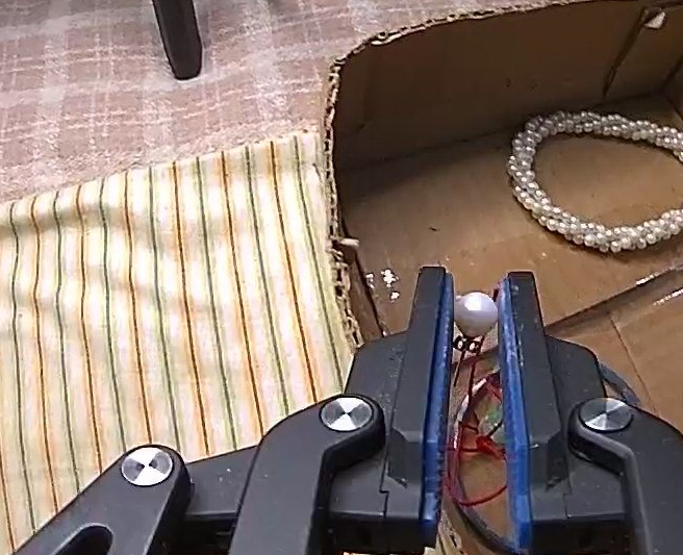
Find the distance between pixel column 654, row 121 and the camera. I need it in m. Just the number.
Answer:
0.242
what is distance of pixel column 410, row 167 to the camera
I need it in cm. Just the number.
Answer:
23.0
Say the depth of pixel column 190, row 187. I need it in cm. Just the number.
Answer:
23.0
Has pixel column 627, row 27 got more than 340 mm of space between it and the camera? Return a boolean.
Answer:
false
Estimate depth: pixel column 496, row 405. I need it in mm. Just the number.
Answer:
199
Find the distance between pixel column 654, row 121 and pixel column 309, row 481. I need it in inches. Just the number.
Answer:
9.2
